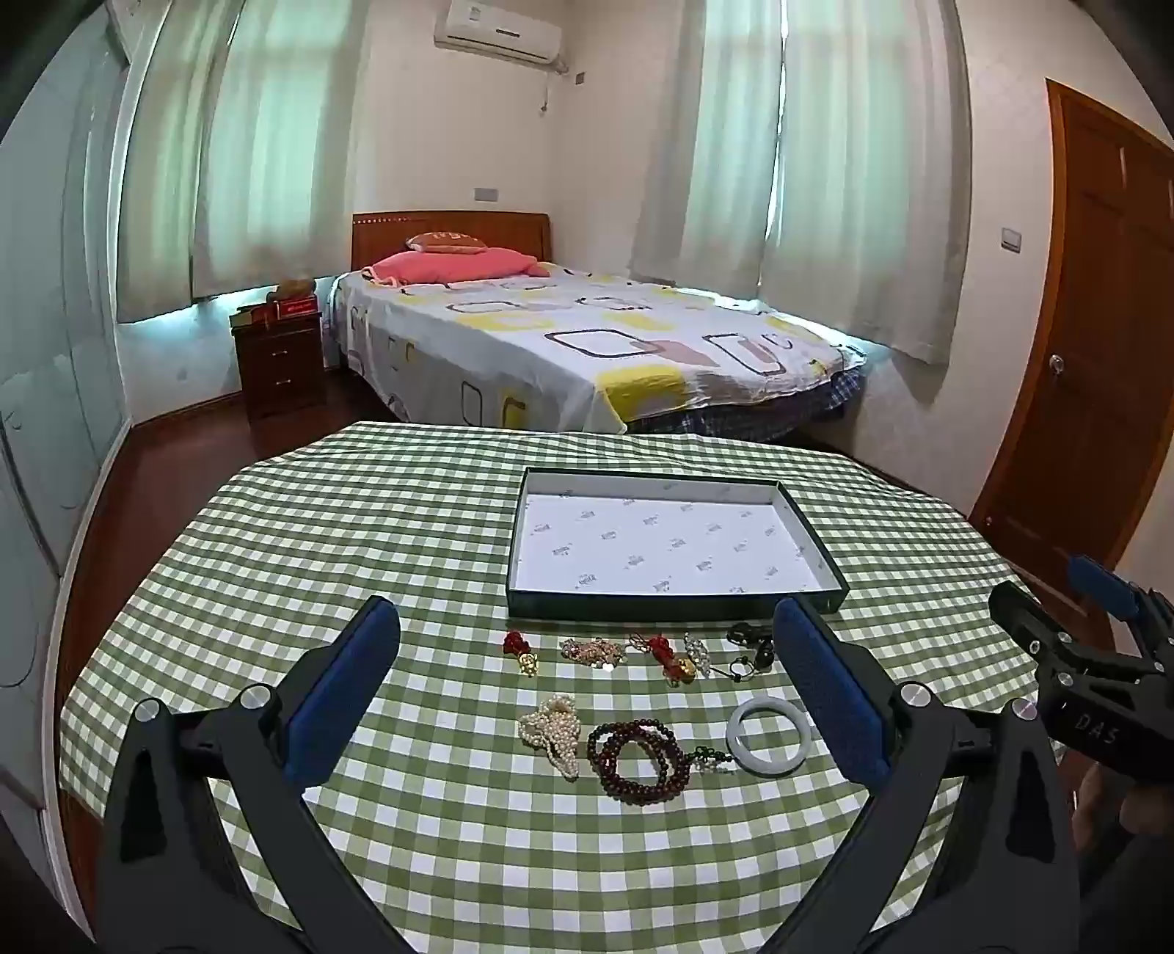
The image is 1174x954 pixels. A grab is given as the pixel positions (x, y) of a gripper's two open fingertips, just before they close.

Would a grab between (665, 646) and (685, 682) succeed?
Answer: No

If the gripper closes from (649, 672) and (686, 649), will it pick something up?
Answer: Yes

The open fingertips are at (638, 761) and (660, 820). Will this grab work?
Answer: No

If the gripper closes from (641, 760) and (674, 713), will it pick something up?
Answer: Yes

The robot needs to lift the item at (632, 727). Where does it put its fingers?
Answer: [[647, 702], [648, 762]]

